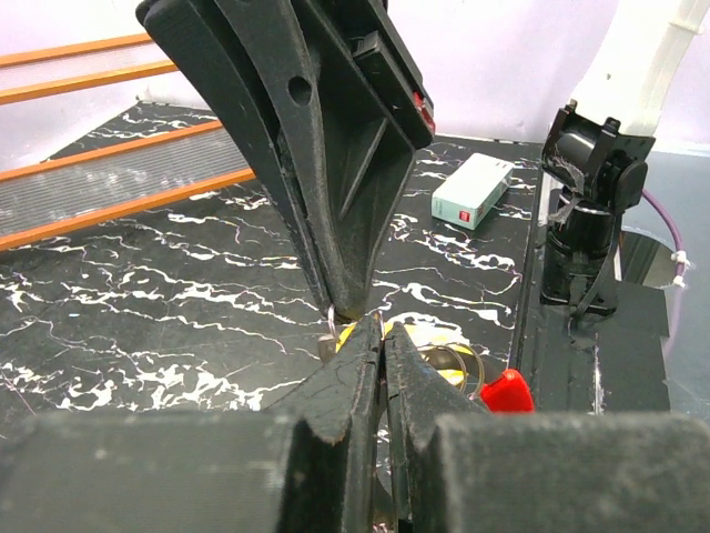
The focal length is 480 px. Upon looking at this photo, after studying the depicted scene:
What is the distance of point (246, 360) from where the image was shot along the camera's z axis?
425 mm

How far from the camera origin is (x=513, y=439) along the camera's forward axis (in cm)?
3.1

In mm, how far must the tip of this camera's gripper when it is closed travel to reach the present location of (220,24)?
110

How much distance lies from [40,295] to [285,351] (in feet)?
0.904

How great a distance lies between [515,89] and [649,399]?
50.0cm

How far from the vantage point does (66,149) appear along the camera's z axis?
0.766 metres

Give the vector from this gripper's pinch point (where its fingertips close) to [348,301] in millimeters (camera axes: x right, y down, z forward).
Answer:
(-10, -7, 22)

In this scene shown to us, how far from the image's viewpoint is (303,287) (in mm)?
490

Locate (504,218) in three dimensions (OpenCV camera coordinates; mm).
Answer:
(177, -57, 556)

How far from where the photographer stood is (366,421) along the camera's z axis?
7.4cm

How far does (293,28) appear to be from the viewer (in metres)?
0.149

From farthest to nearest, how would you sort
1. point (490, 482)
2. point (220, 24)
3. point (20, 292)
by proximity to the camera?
point (20, 292), point (220, 24), point (490, 482)

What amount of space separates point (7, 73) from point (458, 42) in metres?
0.600

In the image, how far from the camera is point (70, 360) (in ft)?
1.448

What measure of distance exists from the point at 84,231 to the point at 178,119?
1.049 ft

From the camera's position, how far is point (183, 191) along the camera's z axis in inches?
23.90

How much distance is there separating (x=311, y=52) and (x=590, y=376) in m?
0.348

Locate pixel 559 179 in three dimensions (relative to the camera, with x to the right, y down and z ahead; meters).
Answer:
(0.193, -0.082, 0.438)

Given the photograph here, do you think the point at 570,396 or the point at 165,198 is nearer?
the point at 570,396

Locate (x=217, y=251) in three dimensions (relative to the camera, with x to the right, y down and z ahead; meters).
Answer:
(-0.151, -0.016, 0.545)

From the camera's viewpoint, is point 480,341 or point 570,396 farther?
point 480,341

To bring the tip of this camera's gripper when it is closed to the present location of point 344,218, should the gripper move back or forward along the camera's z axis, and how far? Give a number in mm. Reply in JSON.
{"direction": "forward", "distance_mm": 28}

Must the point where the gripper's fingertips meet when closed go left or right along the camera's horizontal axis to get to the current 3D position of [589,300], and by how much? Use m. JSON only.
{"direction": "right", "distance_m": 0.206}

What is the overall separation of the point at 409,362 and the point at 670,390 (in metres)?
0.368

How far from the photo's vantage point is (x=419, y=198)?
599mm

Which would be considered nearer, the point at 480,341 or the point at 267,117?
the point at 267,117

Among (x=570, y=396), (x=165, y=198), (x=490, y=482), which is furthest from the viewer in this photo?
(x=165, y=198)
